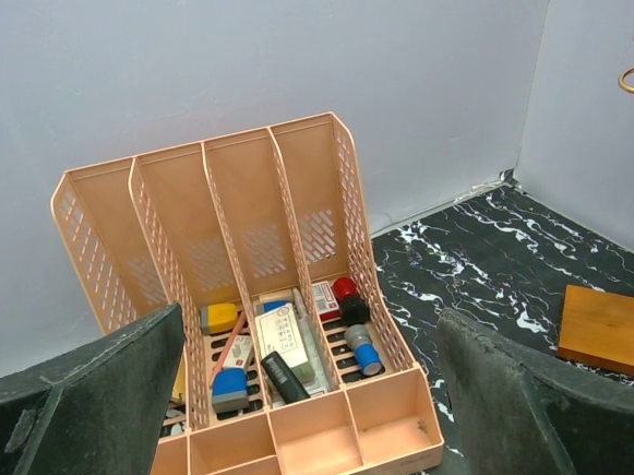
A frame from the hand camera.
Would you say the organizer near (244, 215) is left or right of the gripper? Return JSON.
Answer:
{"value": "left"}
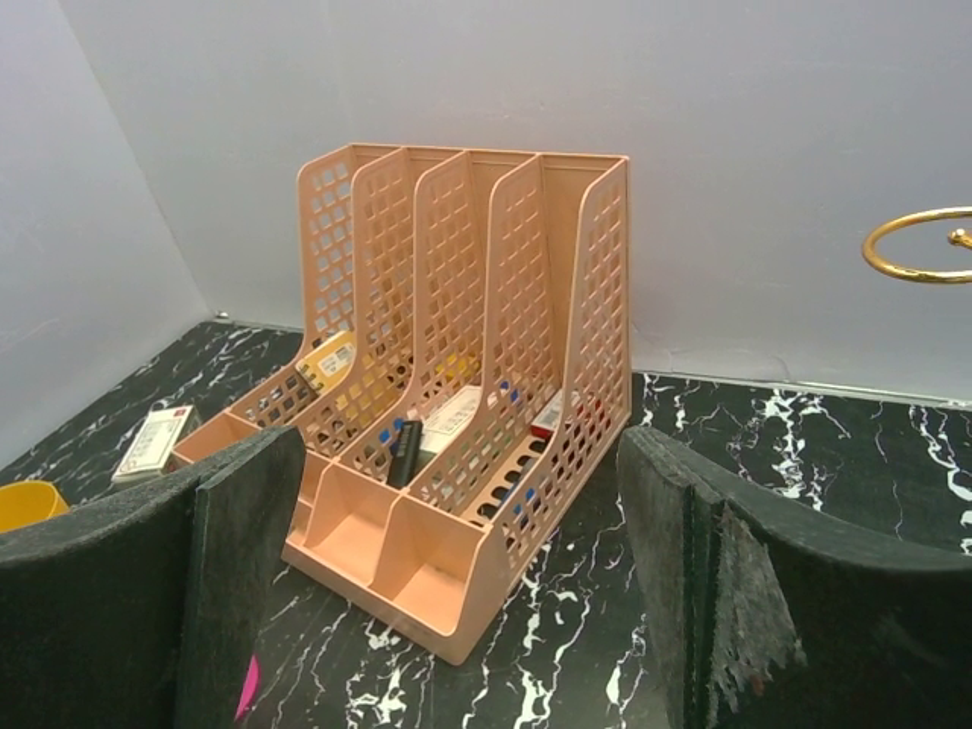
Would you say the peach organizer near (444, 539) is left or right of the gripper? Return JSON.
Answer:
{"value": "left"}
